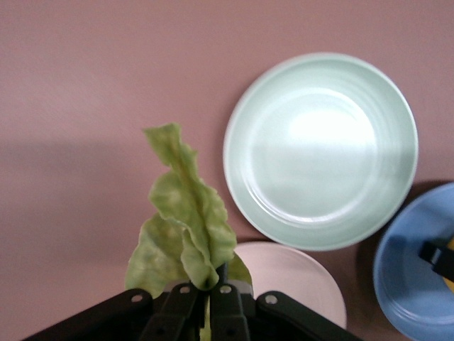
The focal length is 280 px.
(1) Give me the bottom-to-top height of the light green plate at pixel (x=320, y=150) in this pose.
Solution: 25 mm.
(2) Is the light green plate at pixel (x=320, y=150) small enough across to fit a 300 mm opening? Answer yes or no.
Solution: Yes.
